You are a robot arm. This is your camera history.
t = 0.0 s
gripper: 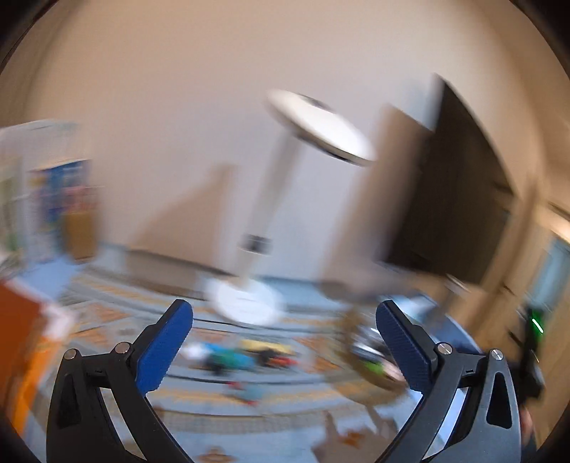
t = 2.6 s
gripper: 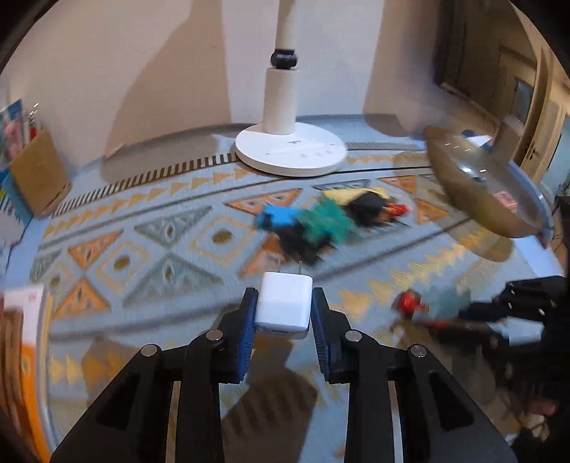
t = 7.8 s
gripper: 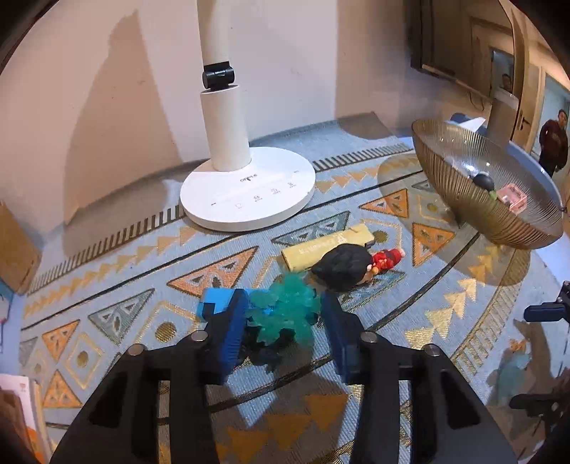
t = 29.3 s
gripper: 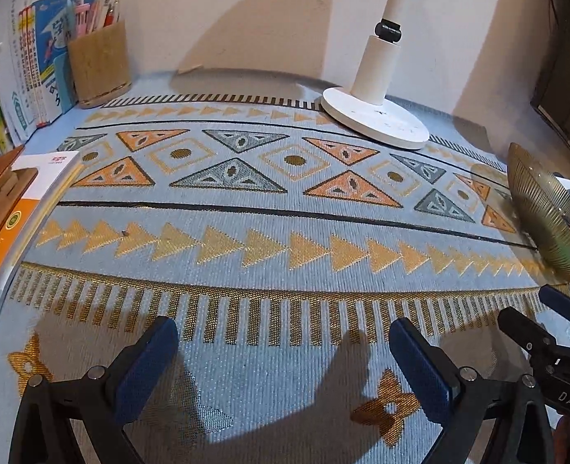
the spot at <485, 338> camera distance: 5.0 in
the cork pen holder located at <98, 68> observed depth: 9.1 in
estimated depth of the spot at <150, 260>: 5.2 in
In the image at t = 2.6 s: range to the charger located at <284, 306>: 3.9 in
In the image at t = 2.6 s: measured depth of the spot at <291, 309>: 3.8 in
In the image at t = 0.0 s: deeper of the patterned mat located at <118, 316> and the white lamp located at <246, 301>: the white lamp
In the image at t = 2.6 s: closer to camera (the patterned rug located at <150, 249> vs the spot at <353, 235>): the patterned rug located at <150, 249>
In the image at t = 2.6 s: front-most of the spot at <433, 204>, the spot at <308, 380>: the spot at <308, 380>
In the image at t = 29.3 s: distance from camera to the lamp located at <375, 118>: 10.9 in
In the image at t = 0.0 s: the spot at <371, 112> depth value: 17.6 in
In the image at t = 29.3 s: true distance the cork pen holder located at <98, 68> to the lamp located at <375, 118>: 15.3 in
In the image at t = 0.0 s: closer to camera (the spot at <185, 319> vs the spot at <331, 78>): the spot at <185, 319>
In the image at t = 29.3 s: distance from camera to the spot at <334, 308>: 5.1 in
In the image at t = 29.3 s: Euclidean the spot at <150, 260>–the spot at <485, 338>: 9.0 in
